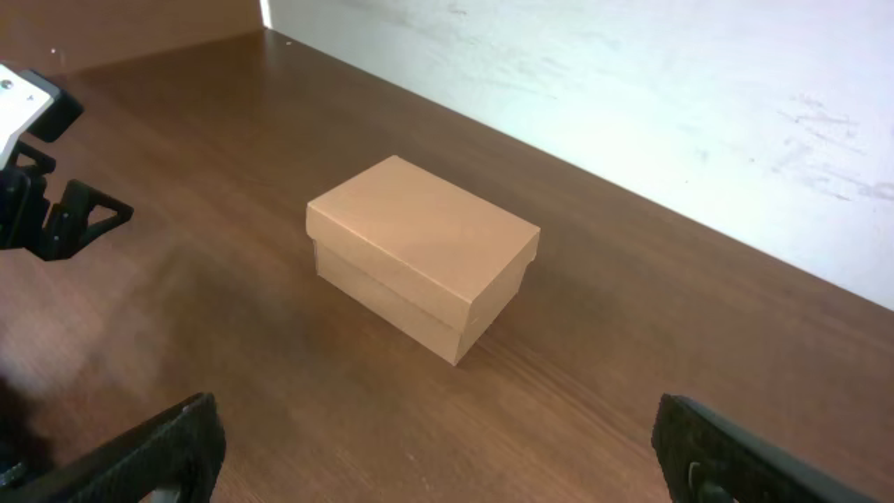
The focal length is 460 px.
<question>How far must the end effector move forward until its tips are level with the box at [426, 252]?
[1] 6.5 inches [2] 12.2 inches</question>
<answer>[2] 12.2 inches</answer>
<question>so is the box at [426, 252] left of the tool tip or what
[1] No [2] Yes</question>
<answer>[2] Yes</answer>
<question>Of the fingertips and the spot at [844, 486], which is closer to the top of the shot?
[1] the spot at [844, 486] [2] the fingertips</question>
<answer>[2] the fingertips</answer>
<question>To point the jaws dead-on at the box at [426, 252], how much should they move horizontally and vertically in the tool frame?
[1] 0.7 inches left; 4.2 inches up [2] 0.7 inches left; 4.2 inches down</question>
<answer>[2] 0.7 inches left; 4.2 inches down</answer>
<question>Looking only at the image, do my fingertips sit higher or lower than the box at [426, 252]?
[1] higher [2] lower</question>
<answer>[2] lower</answer>
